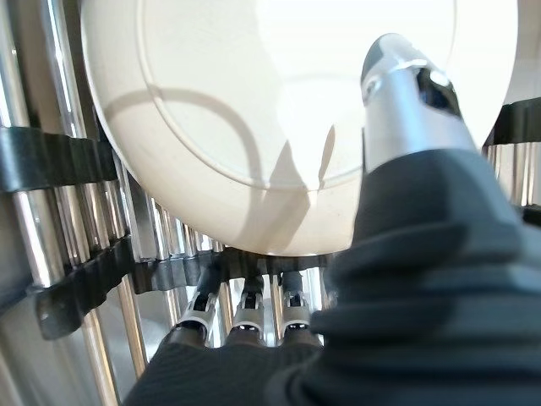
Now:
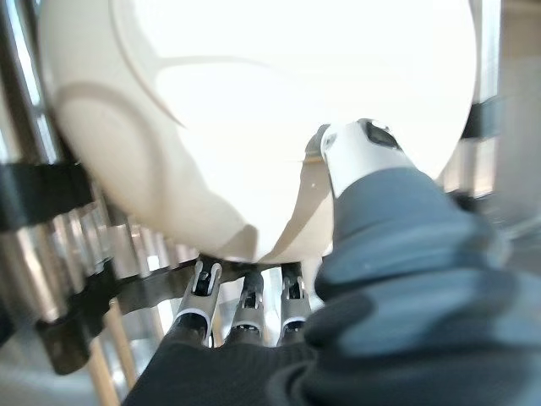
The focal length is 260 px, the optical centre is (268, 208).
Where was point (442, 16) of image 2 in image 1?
out of view
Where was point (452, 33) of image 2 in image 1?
out of view
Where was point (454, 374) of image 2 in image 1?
on the gripper
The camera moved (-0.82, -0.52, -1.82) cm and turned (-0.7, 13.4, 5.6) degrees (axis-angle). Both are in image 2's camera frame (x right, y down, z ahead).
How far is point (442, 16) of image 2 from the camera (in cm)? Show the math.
Same point in image 1: out of view, so can't triangulate
Estimated depth ≈ 11.5 cm
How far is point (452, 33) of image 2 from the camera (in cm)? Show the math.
Same point in image 1: out of view, so can't triangulate
Estimated depth ≈ 11.9 cm
